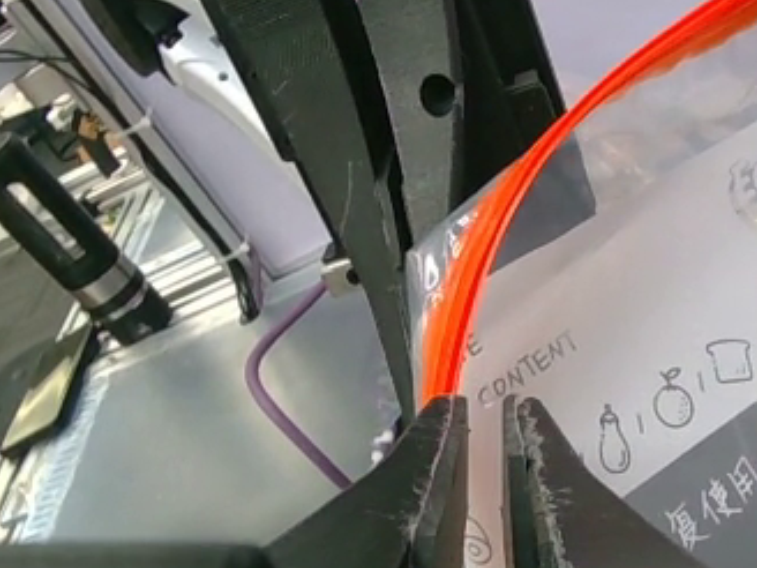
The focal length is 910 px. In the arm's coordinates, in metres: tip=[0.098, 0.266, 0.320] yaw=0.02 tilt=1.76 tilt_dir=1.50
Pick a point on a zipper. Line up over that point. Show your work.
Zipper: at (483, 238)
Where the gripper would land: below the image
Error right in the image ≈ 0.008 m
Error up in the image ≈ 0.027 m
Image right, in the arm's axes = (cos(yaw), sin(yaw)) = (cos(0.02), sin(0.02)) = (1.000, 0.020)
Image up, in the arm's axes = (-sin(yaw), cos(yaw)) = (-0.020, 1.000)
Move = error right × image right + error up × image up = 0.008 × (1.000, 0.020) + 0.027 × (-0.020, 1.000) = (0.007, 0.027) m
Goal = tip + move = (0.098, 0.266) + (0.007, 0.027) = (0.105, 0.293) m
Length of the move = √(0.007² + 0.027²) = 0.028 m
Lined up already (within 0.02 m)? 0.028 ≥ 0.02, so no
